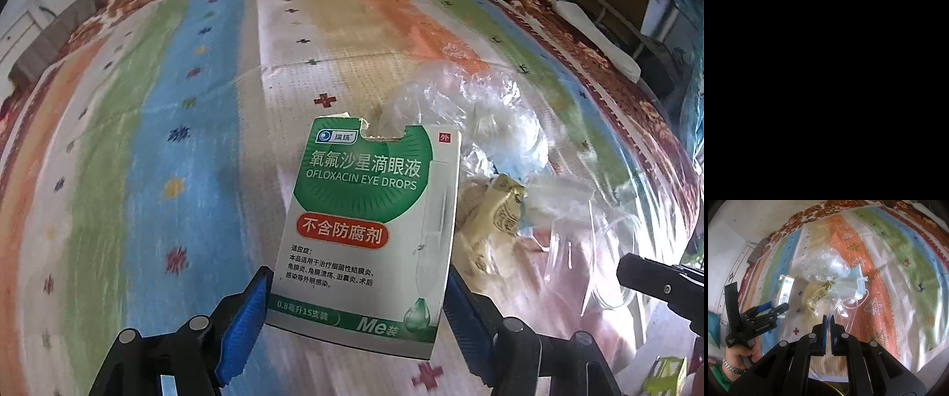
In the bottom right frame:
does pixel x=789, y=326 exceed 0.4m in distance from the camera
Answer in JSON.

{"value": false}

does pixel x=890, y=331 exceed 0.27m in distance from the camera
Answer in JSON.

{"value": false}

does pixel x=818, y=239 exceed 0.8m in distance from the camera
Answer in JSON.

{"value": false}

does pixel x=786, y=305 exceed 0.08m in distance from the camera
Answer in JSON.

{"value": true}

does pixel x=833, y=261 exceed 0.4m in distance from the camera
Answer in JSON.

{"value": false}

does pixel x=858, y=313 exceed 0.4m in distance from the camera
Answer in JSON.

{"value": false}

